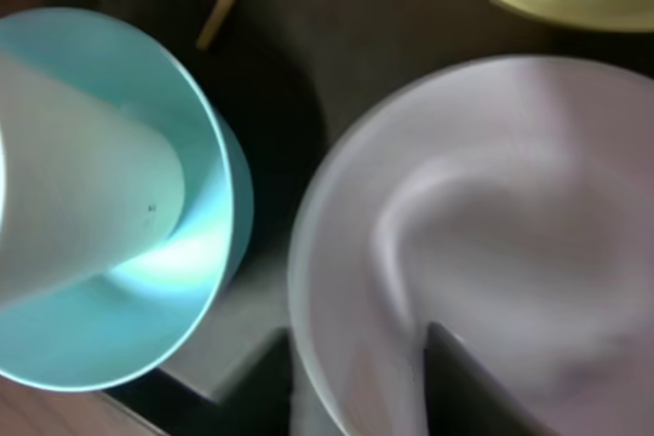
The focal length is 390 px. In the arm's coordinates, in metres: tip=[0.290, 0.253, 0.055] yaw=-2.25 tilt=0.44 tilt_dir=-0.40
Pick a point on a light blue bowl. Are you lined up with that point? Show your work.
Light blue bowl: pixel (78, 339)
Spot straight below the gripper: (370, 303)
Gap right in the image ≈ -0.107 m
Gap up in the image ≈ -0.012 m
Image right, in the arm's axes = (cos(yaw), sin(yaw)) = (cos(-2.25), sin(-2.25)) = (-0.628, -0.778)
Image up, in the arm's axes = (-sin(yaw), cos(yaw)) = (0.778, -0.628)
Move = gap right × image right + gap up × image up = -0.107 × (-0.628, -0.778) + (-0.012) × (0.778, -0.628) = (0.058, 0.091) m
Goal = tip + move = (0.290, 0.253) + (0.058, 0.091) = (0.348, 0.344) m
Distance to move = √(0.058² + 0.091²) = 0.108 m
Lined up (within 0.02 m)? 0.108 ≥ 0.02, so no
